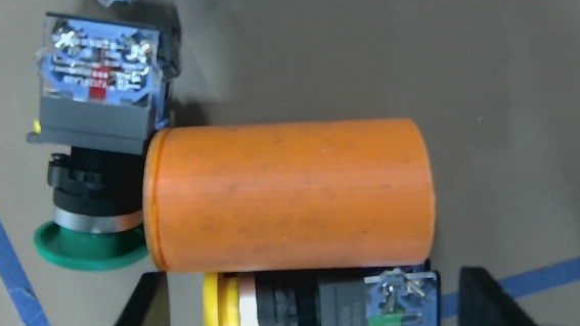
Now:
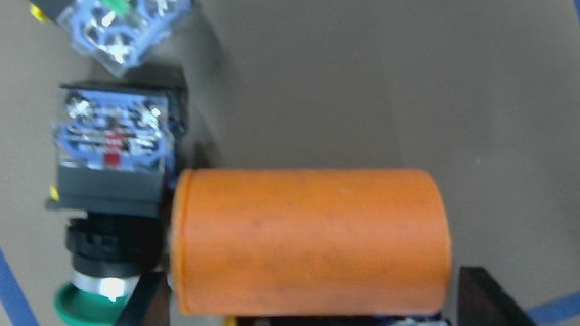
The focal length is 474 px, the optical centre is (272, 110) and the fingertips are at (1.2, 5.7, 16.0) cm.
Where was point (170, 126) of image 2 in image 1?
[160, 64]
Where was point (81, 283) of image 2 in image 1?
[62, 220]
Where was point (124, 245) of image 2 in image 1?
[107, 182]
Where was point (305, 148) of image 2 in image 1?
[302, 98]
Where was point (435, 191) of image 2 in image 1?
[421, 147]
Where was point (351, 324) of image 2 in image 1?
[336, 274]
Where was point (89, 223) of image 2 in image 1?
[72, 158]
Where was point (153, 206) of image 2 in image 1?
[139, 144]
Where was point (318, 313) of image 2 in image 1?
[301, 267]
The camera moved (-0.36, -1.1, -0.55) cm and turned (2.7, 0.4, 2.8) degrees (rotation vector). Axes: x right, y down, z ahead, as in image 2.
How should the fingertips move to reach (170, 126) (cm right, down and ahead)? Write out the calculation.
Same point in image 1: (160, 64)
Lens distortion: small
Without the rotation = (160, 64) rotated by (-2.7, -0.4, -2.8) degrees = (155, 92)
Disparity in y = 92 - 126 = -34 px
Pixels from centre = 92 - 110 = -18 px
Depth = (focal length · move down - pixels from centre · move ahead) / disparity = (474 · (-1.1) - (-18) · (-0.55)) / (-34) = (-521.4 - 9.9) / (-34) = -531.3 / (-34) = 15.6 cm
Right of the camera = (x - centre x) · depth / focal length = (170 - 272) · 15.6 / 474 = -3.4 cm
Down from the camera = (y - centre y) · depth / focal length = (126 - 110) · 15.6 / 474 = 0.5 cm
From the fingertips = (right, down, depth) - fingertips = (-3.4, 0.5, 15.6) - (1.2, 5.7, 16.0) = (-4.6, -5.2, -0.4) cm
Between the fingers? no
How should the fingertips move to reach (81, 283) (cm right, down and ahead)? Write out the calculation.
Same point in image 1: (62, 220)
Lens distortion: small
Without the rotation = (62, 220) rotated by (-2.7, -0.4, -2.8) degrees = (62, 255)
Disparity in y = 255 - 283 = -28 px
Pixels from centre = 255 - 110 = 145 px
Depth = (focal length · move down - pixels from centre · move ahead) / disparity = (474 · (-1.1) - 145 · (-0.55)) / (-28) = (-521.4 - (-79.75)) / (-28) = -441.65 / (-28) = 15.8 cm
Right of the camera = (x - centre x) · depth / focal length = (81 - 272) · 15.8 / 474 = -6.4 cm
Down from the camera = (y - centre y) · depth / focal length = (283 - 110) · 15.8 / 474 = 5.8 cm
From the fingertips = (right, down, depth) - fingertips = (-6.4, 5.8, 15.8) - (1.2, 5.7, 16.0) = (-7.6, 0.1, -0.2) cm
Between the fingers? no
